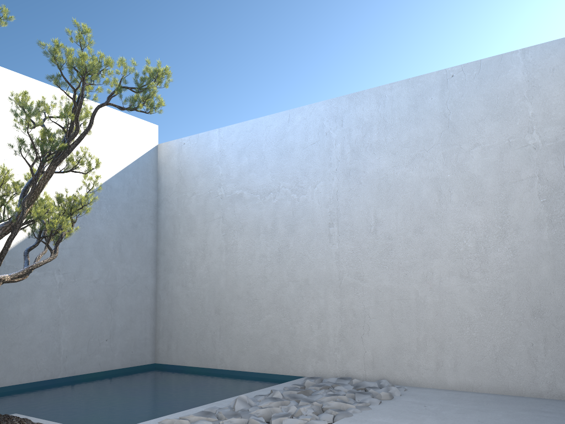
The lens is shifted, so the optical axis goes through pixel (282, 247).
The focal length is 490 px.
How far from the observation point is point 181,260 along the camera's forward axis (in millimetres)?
5865

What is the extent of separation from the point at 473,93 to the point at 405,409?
2.65m

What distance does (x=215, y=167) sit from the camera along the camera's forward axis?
5.68 meters

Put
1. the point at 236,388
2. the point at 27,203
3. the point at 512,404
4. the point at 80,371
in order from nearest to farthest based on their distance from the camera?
1. the point at 27,203
2. the point at 512,404
3. the point at 236,388
4. the point at 80,371

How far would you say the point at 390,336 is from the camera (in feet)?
14.3

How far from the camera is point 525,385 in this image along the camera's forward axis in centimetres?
374

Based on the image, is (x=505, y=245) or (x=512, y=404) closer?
(x=512, y=404)

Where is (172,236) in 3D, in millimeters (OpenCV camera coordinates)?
(-1349, -133, 5981)

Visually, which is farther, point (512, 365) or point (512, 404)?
point (512, 365)

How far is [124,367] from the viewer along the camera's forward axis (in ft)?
18.4

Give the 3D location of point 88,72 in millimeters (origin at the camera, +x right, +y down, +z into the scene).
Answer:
(-1218, -1094, 3056)

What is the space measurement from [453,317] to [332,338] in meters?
1.15

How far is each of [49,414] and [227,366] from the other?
2103 millimetres

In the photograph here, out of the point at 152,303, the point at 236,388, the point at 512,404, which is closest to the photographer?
the point at 512,404

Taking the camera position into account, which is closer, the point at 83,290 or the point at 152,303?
the point at 83,290

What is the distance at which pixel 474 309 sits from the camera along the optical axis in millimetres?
3989

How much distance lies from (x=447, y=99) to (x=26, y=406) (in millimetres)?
4303

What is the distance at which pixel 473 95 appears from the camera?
4.12m

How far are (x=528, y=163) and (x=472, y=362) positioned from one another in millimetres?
1648

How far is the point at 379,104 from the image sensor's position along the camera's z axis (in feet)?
15.1

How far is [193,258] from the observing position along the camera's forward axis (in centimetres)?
575

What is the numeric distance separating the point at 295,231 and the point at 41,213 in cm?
259

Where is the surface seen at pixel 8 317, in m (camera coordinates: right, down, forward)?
(-2.55, 0.65, 4.55)
